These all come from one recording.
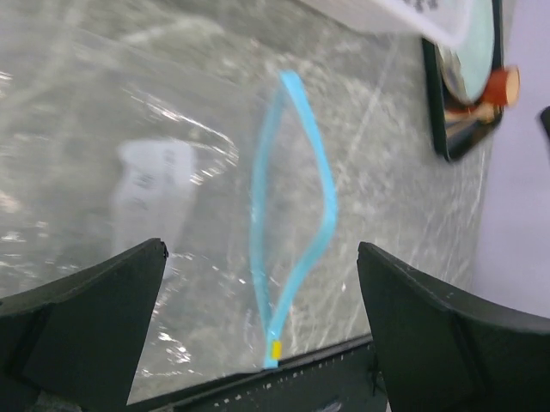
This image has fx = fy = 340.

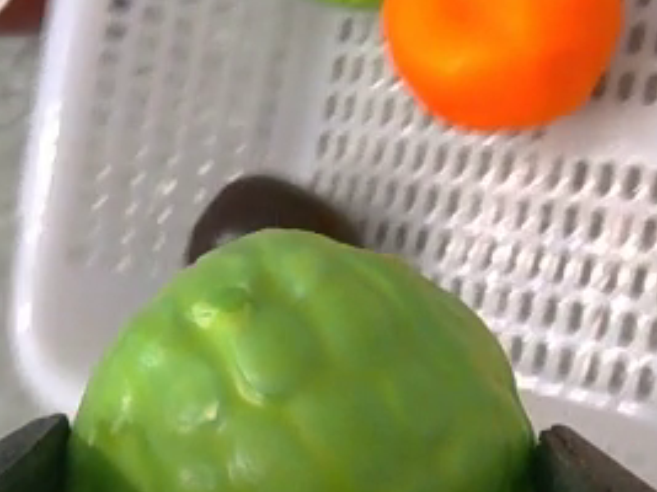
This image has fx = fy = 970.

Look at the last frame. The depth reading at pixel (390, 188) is 38.4 centimeters.
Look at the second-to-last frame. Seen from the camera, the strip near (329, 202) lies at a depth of 38.1 centimeters.
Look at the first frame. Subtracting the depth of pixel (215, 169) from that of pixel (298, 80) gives 4.5 centimeters.
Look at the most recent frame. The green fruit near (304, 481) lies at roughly 11.6 centimeters from the camera.
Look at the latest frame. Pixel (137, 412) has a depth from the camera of 12.6 centimeters.
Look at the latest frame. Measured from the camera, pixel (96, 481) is 12.9 centimeters away.
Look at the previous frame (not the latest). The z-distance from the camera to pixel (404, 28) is 29.4 centimeters.
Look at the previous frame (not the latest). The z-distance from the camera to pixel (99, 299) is 9.4 centimeters.
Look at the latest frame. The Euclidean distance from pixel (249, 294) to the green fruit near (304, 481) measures 2.7 centimeters.
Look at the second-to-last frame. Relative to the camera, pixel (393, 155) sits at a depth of 45.1 centimeters.
